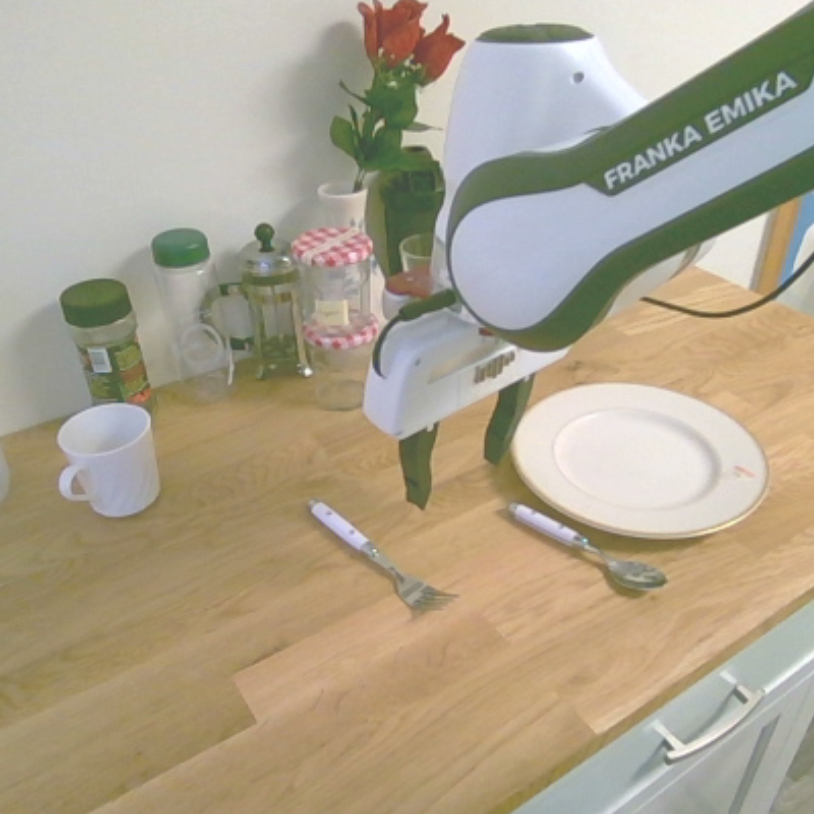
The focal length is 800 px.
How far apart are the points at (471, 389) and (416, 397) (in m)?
0.06
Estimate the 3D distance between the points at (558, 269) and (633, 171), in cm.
5.4
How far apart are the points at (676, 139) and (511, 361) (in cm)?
28.9
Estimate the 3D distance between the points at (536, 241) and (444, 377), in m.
0.20
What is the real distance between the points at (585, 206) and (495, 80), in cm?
13.7
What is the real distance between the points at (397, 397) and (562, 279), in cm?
18.5
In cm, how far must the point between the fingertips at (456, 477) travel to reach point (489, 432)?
4.8
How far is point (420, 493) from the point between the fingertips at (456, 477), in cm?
5.3
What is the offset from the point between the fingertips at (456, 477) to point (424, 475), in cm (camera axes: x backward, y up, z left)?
6.0, 0.4, 2.8
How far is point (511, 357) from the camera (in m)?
0.60
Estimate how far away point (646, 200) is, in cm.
33.7
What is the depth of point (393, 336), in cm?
51.5
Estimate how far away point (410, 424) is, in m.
0.56
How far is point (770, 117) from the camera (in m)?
0.30
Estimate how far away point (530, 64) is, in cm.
43.3
